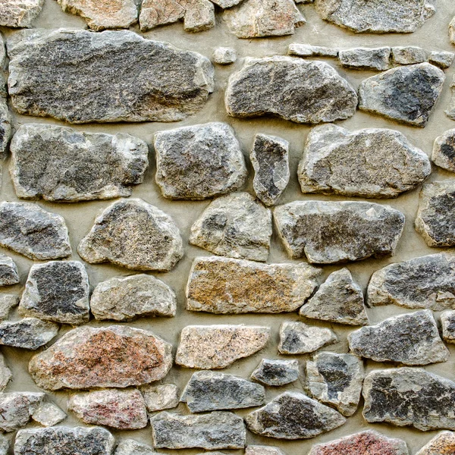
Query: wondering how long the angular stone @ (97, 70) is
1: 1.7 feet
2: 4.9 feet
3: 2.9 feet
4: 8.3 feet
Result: 1: 1.7 feet
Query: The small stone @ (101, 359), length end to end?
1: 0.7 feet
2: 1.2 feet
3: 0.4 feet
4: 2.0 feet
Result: 2: 1.2 feet
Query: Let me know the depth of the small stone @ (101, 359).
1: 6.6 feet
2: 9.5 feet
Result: 1: 6.6 feet
